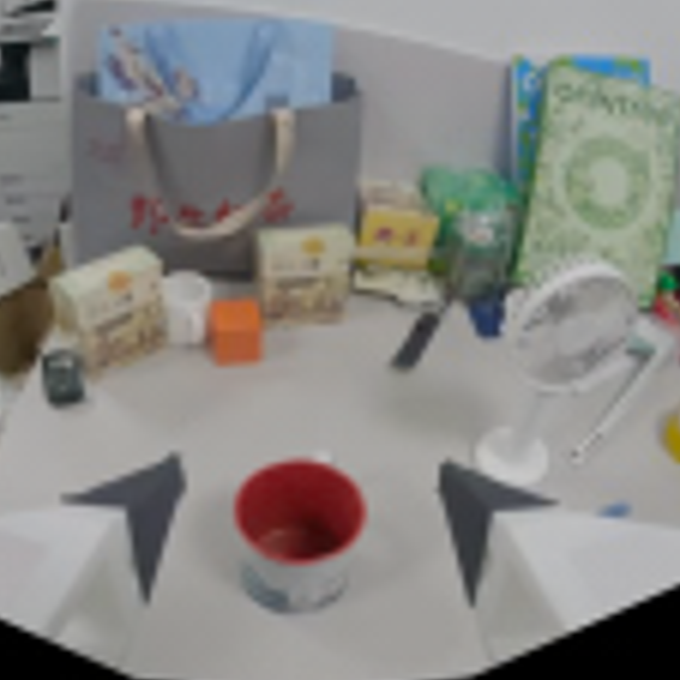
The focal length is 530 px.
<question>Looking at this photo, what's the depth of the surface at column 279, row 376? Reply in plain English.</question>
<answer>Relative to the camera, the surface at column 279, row 376 sits at a depth of 546 millimeters.</answer>
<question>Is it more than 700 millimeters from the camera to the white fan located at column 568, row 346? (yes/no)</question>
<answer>no</answer>
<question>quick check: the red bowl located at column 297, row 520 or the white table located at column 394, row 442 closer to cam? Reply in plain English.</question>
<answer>Between the red bowl located at column 297, row 520 and the white table located at column 394, row 442, the one that comes first in depth is the red bowl.</answer>
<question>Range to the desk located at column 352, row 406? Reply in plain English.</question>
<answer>Measured from the camera, the desk located at column 352, row 406 is 520 millimeters away.</answer>
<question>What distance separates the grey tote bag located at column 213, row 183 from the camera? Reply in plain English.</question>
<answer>The z-distance from the camera to the grey tote bag located at column 213, row 183 is 510 millimeters.</answer>
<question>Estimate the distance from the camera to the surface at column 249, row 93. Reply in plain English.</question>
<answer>The camera depth at the surface at column 249, row 93 is 540 millimeters.</answer>
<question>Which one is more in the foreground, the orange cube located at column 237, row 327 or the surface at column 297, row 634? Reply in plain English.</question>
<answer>In the depth comparison of the orange cube located at column 237, row 327 and the surface at column 297, row 634, the closer one is the surface at column 297, row 634.</answer>
